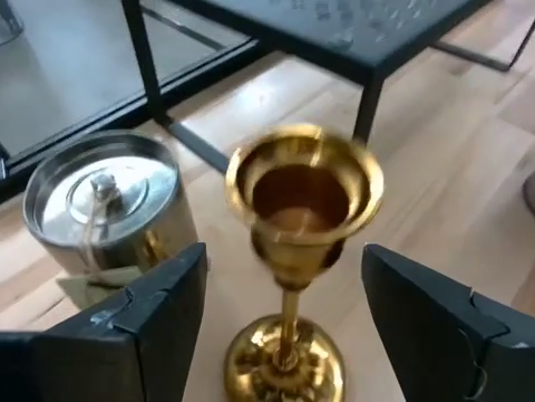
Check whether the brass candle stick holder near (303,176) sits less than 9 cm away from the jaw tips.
yes
